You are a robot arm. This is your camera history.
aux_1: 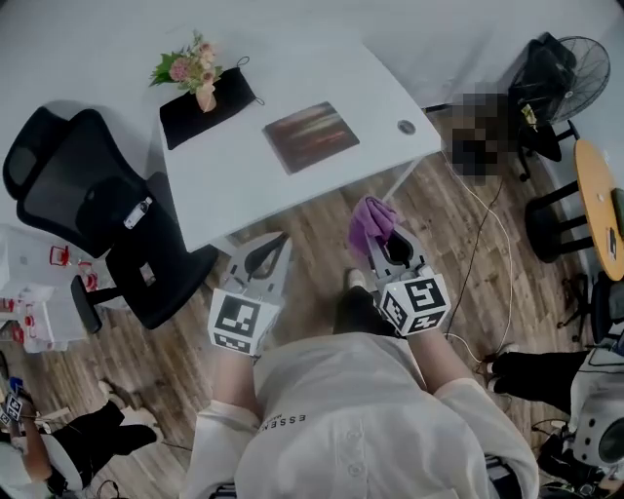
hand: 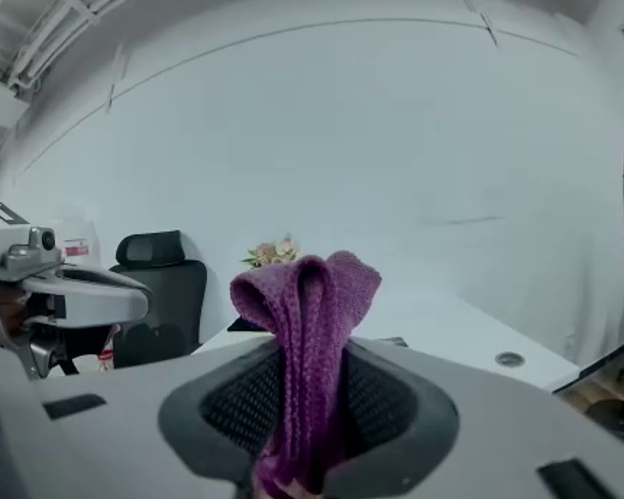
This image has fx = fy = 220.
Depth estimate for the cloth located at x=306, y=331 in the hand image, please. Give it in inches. 3.5 inches.
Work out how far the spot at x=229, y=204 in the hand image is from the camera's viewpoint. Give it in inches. 36.9 inches.
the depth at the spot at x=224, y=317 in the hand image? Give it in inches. 38.7 inches.
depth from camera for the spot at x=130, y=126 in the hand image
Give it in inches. 39.7 inches.
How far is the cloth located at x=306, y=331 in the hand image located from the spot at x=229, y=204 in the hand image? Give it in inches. 37.6 inches.
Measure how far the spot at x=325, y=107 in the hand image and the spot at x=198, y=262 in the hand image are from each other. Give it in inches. 35.8 inches.
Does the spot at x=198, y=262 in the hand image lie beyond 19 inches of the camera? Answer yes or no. Yes.
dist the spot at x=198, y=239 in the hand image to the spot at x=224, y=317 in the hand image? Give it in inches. 15.3 inches.
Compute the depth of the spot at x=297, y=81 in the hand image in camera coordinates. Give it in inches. 33.2 inches.
